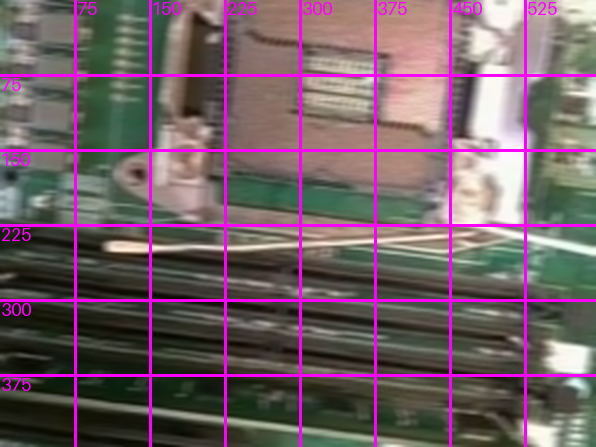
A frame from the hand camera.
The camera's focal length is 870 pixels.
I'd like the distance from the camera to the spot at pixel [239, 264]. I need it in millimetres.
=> 216 millimeters
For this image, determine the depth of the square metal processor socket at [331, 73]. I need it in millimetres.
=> 214 millimeters
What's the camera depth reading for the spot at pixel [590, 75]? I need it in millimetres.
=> 218 millimeters
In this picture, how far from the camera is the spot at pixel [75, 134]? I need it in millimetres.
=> 213 millimeters
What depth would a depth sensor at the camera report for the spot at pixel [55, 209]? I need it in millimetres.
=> 216 millimeters
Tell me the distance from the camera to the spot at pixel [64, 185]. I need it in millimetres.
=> 215 millimeters
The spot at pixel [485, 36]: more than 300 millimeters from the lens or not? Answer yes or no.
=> no
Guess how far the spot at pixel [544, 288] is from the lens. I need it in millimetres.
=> 223 millimeters
